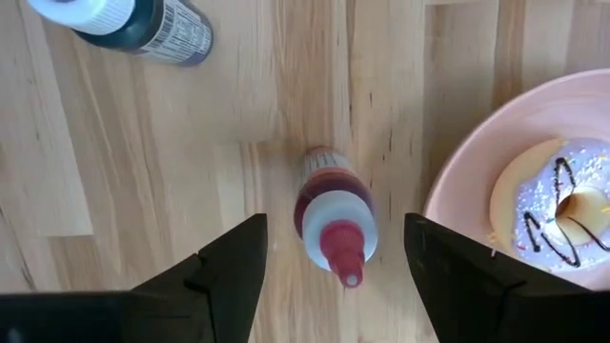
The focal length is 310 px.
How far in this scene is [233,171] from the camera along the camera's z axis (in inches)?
7.83

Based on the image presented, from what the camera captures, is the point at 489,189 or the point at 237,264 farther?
the point at 489,189

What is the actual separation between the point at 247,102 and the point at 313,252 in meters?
0.12

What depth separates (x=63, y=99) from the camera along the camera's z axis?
185 millimetres

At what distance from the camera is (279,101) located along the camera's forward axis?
0.621 ft

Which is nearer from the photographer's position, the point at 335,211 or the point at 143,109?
the point at 335,211

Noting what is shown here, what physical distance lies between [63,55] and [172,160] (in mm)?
85

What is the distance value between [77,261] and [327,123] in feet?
0.64

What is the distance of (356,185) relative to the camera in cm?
12.2

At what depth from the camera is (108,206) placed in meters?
0.20

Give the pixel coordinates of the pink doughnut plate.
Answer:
(477, 171)

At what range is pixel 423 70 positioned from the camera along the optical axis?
0.19 meters

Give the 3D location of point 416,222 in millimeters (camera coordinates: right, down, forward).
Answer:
(33, 15, 95)

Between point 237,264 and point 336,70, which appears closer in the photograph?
point 237,264

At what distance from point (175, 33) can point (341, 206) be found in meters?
0.10

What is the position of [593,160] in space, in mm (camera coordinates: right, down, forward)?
(155, -6, 167)

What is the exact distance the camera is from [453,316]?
0.08m

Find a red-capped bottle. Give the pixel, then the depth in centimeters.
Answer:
(334, 214), 10.6 centimeters

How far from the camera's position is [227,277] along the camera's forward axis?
0.223 feet
